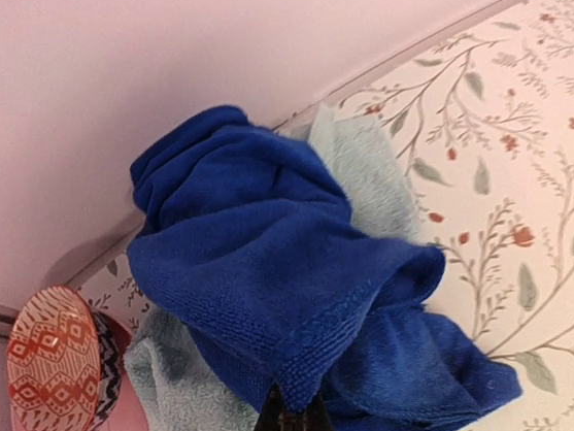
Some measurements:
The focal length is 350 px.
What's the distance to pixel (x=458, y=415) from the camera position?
Around 15.1cm.
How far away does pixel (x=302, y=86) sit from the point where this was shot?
Around 27.9cm.
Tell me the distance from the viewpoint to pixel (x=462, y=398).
Around 15.2cm.
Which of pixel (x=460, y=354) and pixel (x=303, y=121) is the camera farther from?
Pixel (x=303, y=121).
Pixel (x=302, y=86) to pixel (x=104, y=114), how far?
Around 15.8cm.
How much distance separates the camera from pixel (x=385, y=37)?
Around 27.7cm.
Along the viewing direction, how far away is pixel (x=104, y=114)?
Around 20.9cm.
